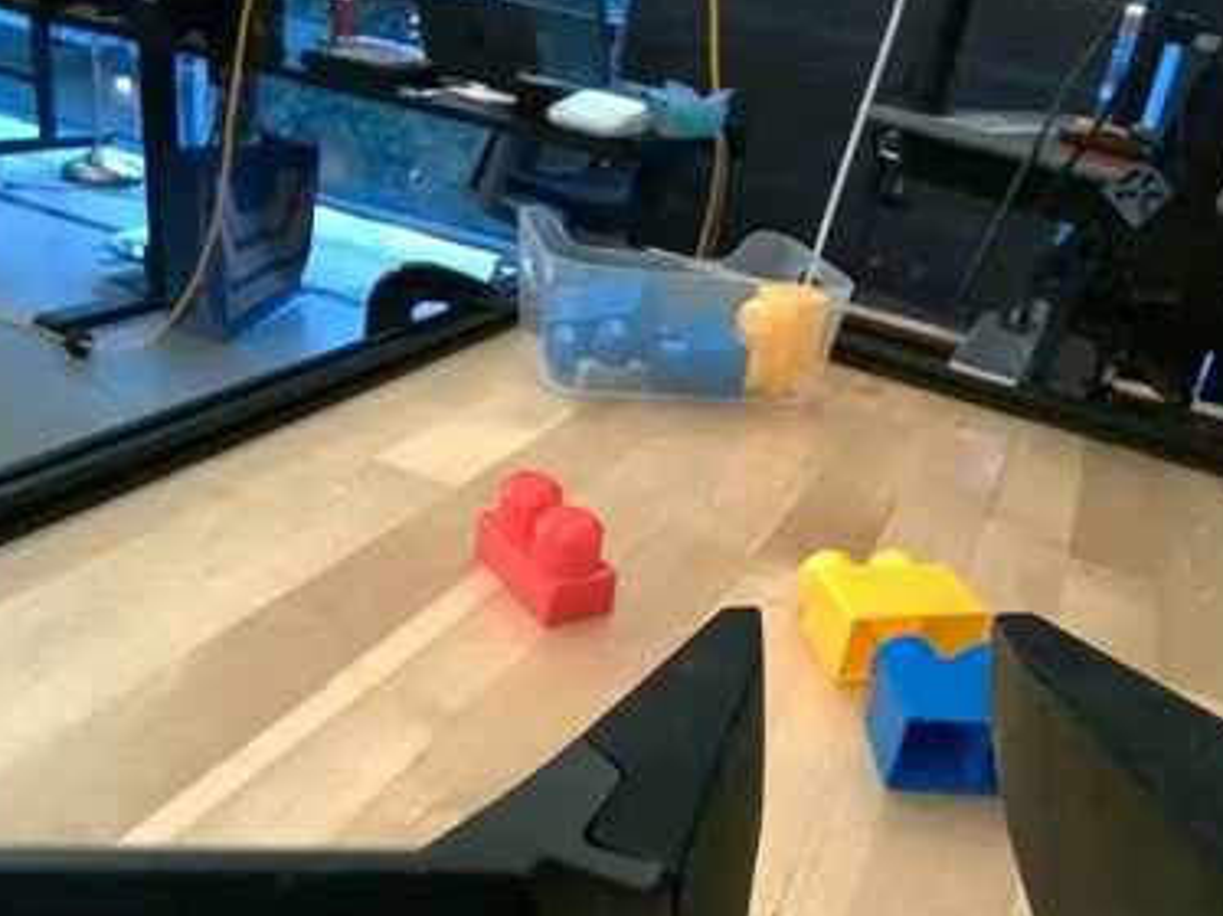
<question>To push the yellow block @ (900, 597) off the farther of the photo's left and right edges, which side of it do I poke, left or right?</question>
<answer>Right</answer>
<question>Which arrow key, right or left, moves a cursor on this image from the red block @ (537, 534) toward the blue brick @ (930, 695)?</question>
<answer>Right</answer>
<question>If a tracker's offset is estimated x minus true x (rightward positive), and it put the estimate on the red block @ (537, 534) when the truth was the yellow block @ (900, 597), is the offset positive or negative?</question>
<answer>Negative</answer>
